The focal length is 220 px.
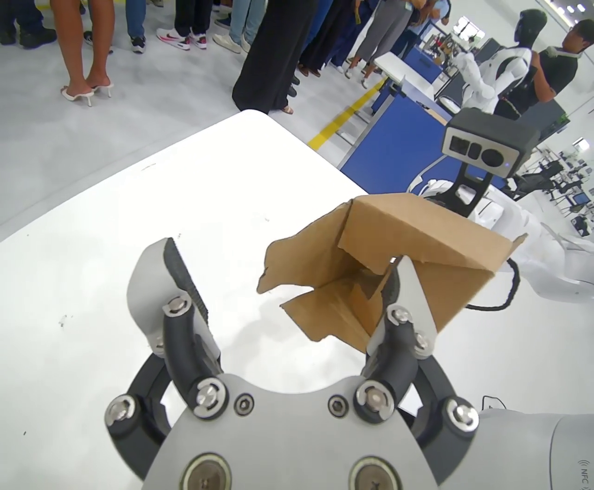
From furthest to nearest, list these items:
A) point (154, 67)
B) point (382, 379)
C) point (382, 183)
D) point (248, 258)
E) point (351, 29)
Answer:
point (351, 29)
point (154, 67)
point (382, 183)
point (248, 258)
point (382, 379)

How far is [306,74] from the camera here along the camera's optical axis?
100.68 inches

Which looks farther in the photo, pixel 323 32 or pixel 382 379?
pixel 323 32

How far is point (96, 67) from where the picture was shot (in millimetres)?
1145

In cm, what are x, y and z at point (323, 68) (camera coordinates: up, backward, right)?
(246.2, -289.4, 46.1)

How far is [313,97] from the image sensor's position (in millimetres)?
2353

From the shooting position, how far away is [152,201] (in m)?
0.355

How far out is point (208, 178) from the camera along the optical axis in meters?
0.421

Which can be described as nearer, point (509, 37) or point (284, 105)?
point (284, 105)

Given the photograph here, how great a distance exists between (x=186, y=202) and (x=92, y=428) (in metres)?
0.320

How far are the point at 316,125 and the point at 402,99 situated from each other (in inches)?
54.56

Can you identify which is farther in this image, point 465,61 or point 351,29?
point 351,29

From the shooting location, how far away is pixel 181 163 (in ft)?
1.345

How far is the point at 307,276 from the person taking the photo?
15.8 centimetres

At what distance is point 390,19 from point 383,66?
166.4 centimetres

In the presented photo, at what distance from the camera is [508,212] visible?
30.3cm

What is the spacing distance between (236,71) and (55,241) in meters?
2.401

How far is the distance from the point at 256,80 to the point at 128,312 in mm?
1737

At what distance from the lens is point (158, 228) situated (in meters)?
0.340

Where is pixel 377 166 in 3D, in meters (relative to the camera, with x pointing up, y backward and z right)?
(0.421, -1.096, 0.442)

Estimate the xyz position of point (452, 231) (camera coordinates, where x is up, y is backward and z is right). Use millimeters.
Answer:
(11, -125, 94)

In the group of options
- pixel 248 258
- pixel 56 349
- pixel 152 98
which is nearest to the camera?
pixel 56 349

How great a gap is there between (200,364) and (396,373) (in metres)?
0.060
